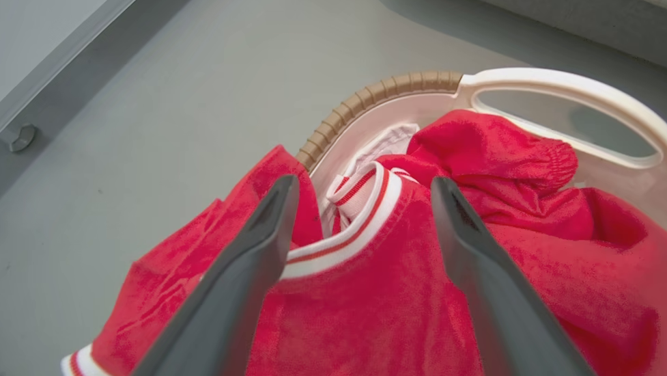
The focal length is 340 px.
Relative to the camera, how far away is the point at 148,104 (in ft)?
1.294

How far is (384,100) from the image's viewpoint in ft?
0.602

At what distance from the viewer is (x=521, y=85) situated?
0.156 metres

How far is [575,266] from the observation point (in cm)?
12.6

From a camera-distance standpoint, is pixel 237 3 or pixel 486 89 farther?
pixel 237 3

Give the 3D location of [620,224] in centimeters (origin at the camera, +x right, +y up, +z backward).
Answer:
(12.8, -1.7, -14.0)

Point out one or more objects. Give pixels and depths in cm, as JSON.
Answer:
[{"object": "striped collar", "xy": [356, 234], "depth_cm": 13.2}]

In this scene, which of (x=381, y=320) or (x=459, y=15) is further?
(x=459, y=15)

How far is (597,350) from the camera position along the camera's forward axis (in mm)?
122

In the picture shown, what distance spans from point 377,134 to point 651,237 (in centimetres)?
13.4

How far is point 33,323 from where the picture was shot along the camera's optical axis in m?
0.320

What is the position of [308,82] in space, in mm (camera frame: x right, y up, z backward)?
(-28, 119, -373)

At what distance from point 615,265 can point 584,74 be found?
0.986 ft

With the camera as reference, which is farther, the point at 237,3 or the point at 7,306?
the point at 237,3

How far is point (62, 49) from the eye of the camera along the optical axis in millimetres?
343

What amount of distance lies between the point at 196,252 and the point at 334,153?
3.38 inches

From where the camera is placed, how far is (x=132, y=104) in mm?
397

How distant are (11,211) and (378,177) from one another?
16.89 inches
